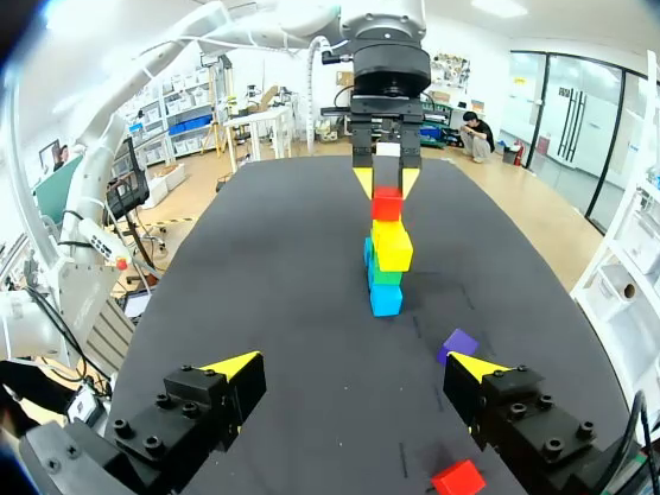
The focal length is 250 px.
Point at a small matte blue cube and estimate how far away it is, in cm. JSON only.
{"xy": [386, 297], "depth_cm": 27.6}
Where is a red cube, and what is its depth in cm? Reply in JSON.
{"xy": [388, 200], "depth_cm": 26.2}
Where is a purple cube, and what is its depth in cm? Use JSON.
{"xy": [459, 342], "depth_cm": 23.2}
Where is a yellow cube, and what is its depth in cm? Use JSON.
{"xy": [392, 241], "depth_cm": 25.2}
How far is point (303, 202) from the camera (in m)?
0.488
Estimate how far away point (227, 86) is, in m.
2.810
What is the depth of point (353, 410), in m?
0.207
